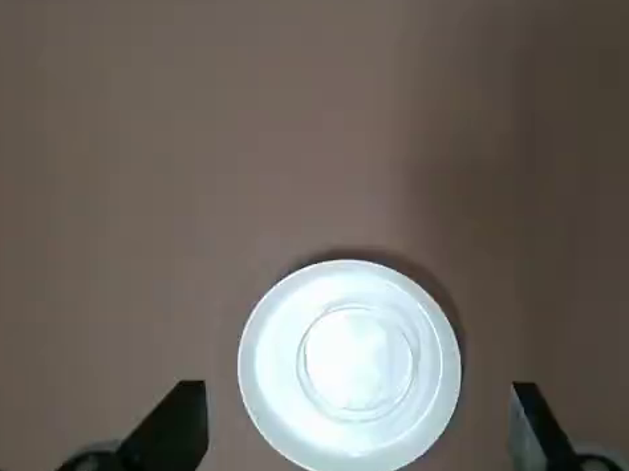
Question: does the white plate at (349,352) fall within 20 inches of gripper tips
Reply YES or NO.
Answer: YES

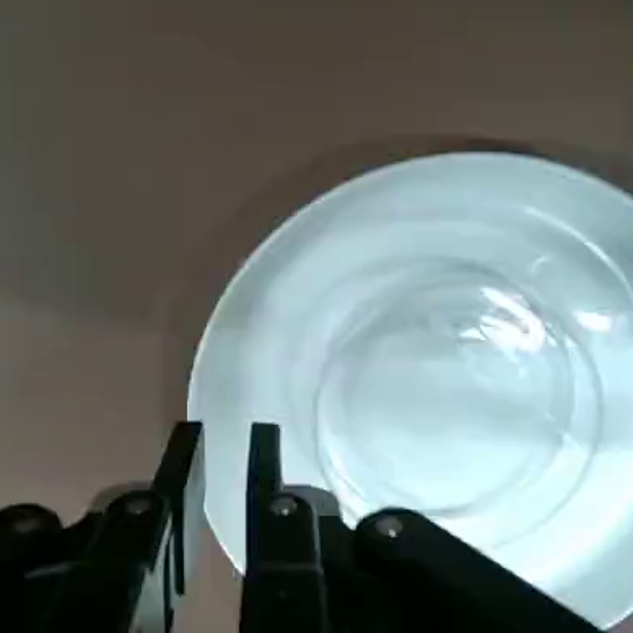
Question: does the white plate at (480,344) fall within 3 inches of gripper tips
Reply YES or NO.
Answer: NO

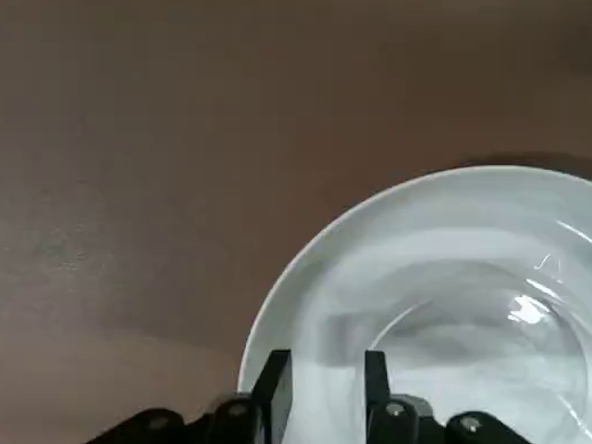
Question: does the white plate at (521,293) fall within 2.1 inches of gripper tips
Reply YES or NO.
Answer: NO

